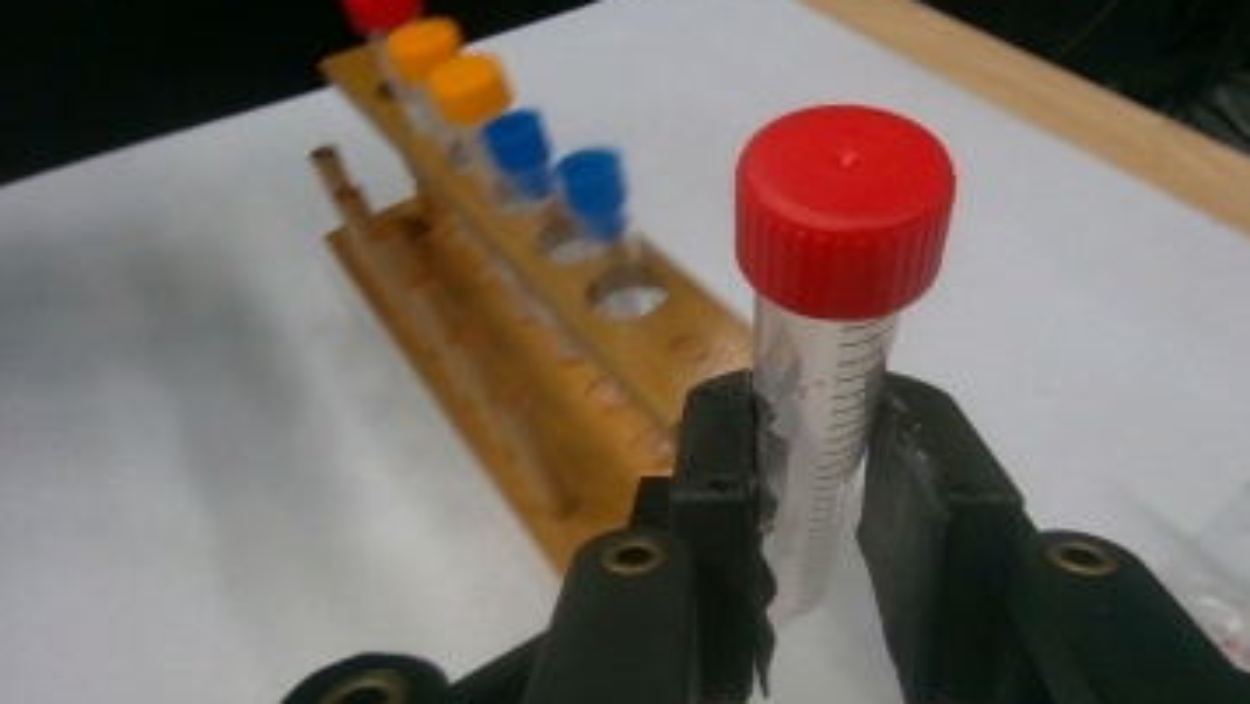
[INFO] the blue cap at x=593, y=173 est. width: 1.4cm
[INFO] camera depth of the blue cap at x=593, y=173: 18.3cm
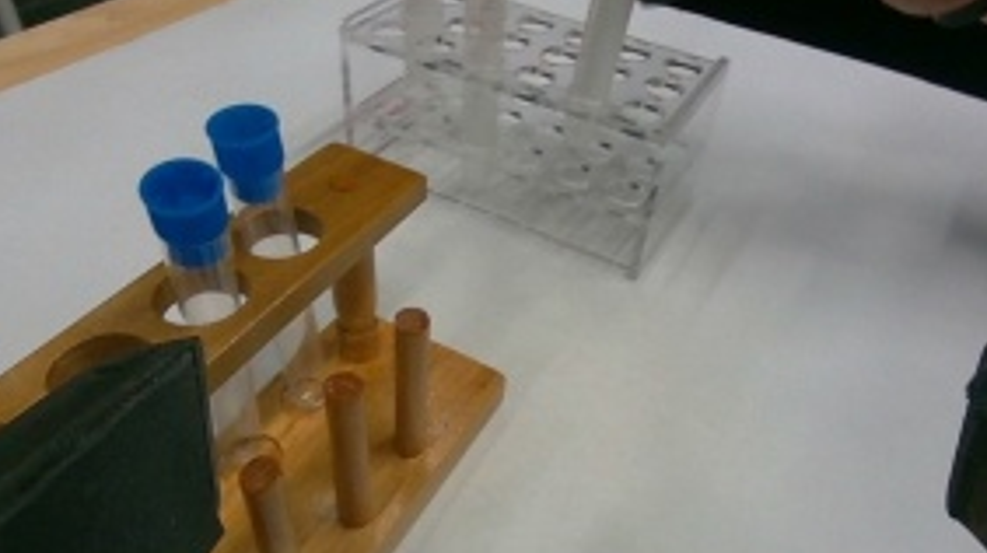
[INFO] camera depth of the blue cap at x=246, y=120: 17.4cm
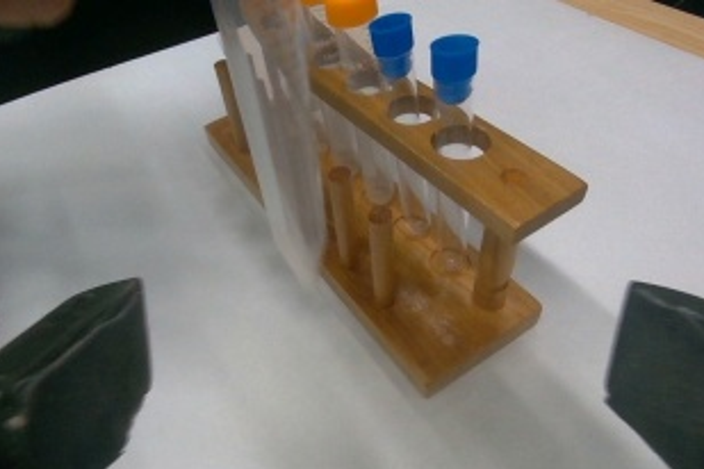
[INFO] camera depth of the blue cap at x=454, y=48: 16.7cm
